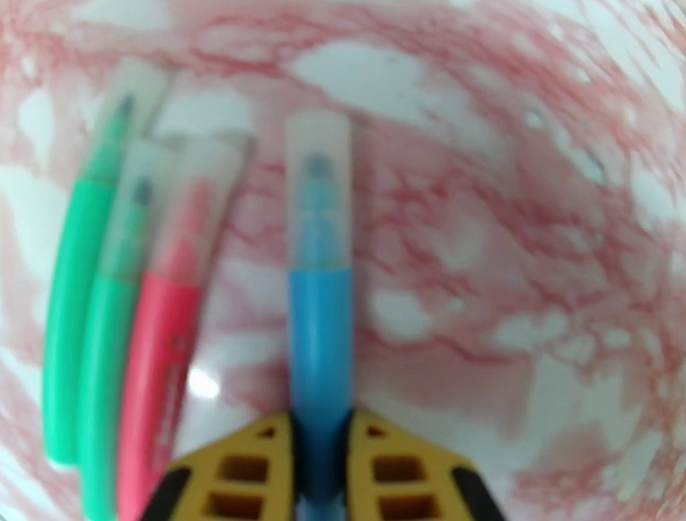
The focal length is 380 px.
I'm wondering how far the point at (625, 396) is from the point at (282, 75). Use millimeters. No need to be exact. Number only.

174

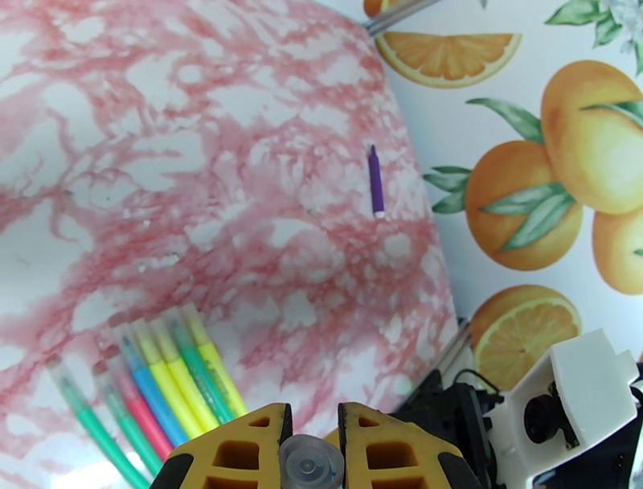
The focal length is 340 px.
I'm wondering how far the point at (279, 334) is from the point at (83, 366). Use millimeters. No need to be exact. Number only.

194

